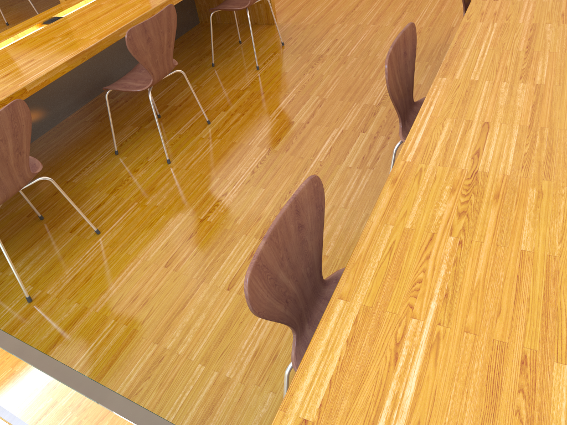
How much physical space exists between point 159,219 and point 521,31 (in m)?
1.66

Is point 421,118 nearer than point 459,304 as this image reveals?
No

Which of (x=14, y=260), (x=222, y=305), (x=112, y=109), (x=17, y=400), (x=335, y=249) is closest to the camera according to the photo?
(x=17, y=400)

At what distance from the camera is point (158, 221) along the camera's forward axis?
223 centimetres

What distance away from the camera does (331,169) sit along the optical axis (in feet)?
7.71

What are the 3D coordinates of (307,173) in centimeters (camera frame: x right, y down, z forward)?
(12, -19, 235)

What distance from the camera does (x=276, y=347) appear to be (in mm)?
1631

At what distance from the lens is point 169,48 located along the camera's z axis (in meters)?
2.46

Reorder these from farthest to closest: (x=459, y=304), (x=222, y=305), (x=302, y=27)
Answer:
(x=302, y=27) > (x=222, y=305) > (x=459, y=304)

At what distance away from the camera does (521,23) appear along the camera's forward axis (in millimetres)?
1875

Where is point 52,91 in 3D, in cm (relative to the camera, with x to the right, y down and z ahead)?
(-143, -75, 304)

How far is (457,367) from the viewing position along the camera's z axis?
2.75 ft

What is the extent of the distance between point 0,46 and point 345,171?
6.30 feet

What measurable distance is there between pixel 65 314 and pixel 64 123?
1661 millimetres

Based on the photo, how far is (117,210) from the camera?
2.34 metres

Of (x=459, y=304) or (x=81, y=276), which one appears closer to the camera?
(x=459, y=304)

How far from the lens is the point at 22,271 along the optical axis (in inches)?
82.2

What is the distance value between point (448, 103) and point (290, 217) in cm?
71

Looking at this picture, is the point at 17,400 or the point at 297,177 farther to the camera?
the point at 297,177

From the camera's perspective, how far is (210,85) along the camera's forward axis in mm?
3251

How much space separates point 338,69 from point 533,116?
1.94 m

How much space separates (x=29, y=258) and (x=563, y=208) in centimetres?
205

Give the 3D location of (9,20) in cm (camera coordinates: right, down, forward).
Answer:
(-209, -147, 374)
